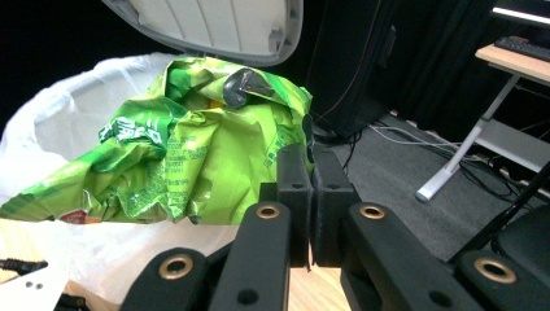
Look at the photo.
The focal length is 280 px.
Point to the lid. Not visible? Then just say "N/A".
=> (214, 25)
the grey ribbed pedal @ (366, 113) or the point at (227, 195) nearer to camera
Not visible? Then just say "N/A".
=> N/A
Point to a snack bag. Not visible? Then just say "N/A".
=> (188, 161)
